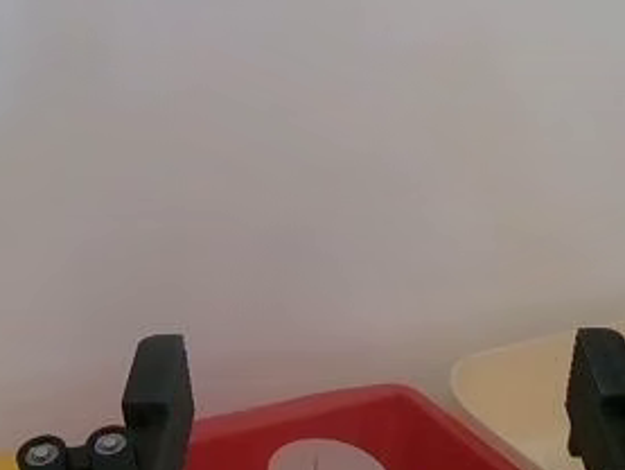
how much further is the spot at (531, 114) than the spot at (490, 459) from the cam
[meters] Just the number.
0.095
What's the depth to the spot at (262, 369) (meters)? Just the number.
0.467
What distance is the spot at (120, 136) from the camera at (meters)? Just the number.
0.377
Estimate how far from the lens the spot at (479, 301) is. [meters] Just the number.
0.559
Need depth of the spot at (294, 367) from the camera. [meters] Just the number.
0.480
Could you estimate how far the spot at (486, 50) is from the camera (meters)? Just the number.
0.484
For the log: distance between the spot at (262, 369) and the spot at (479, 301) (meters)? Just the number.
0.163
